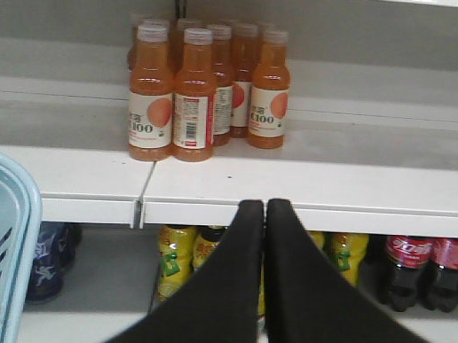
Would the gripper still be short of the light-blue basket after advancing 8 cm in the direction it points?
Yep

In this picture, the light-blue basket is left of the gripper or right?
left

